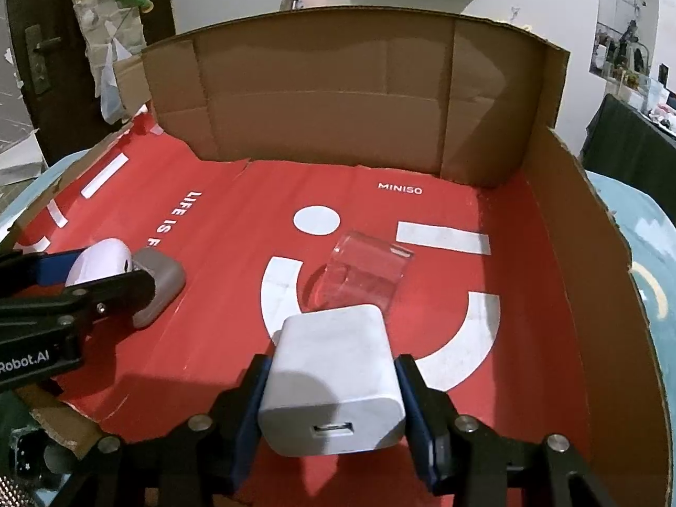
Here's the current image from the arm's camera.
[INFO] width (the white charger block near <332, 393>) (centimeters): 4.1
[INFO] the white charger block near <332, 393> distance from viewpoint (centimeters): 8.9
